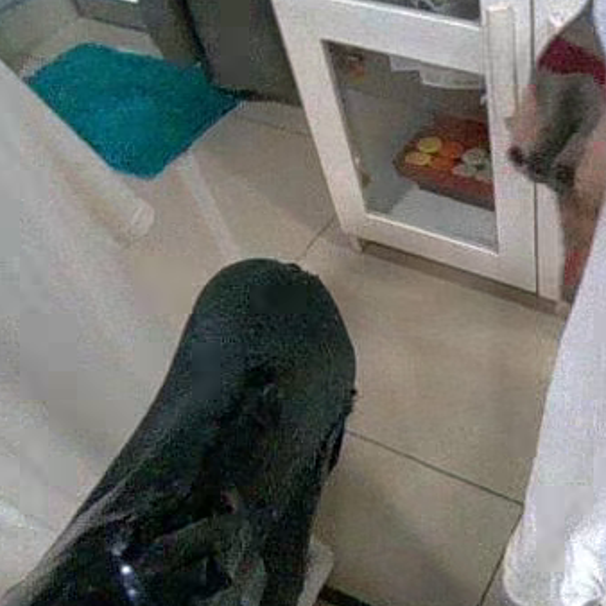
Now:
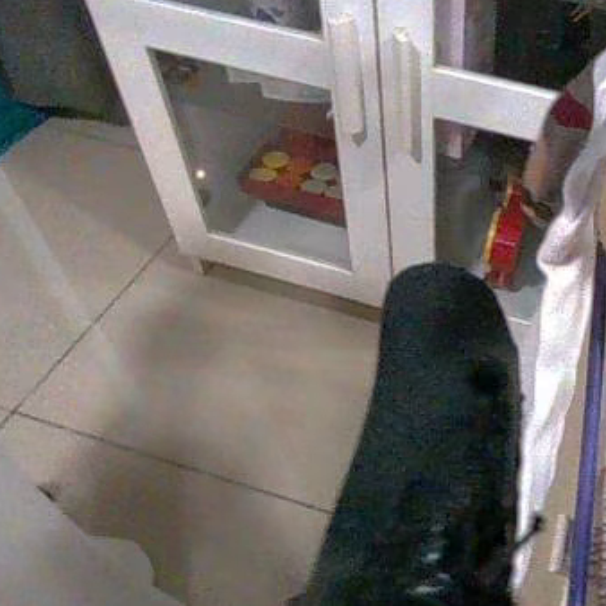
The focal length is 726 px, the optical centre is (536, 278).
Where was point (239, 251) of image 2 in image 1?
[393, 231]
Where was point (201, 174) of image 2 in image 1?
[363, 158]
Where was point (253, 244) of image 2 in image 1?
[407, 225]
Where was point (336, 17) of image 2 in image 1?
[494, 4]
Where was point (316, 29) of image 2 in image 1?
[474, 17]
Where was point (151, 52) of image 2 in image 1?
[324, 44]
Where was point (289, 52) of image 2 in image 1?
[448, 40]
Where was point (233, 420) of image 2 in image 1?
[384, 389]
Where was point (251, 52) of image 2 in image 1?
[413, 41]
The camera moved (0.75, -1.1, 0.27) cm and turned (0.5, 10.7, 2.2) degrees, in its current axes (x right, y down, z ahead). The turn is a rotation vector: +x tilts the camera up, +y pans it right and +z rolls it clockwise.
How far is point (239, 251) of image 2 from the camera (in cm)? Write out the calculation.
Match in image 1: (393, 231)
Lens distortion: small
With the camera's turn undone = (393, 231) rotated by (-0.5, -10.7, -2.2) degrees = (243, 243)
Disparity in y = 243 − 251 = -8 px, too small to triangulate
Depth ≈ 111.1 cm
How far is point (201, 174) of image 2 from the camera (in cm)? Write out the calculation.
Match in image 1: (363, 158)
Lens distortion: small
With the camera's turn undone = (363, 158) rotated by (-0.5, -10.7, -2.2) degrees = (207, 167)
Disparity in y = 167 − 174 = -7 px, too small to triangulate
Depth ≈ 105.3 cm
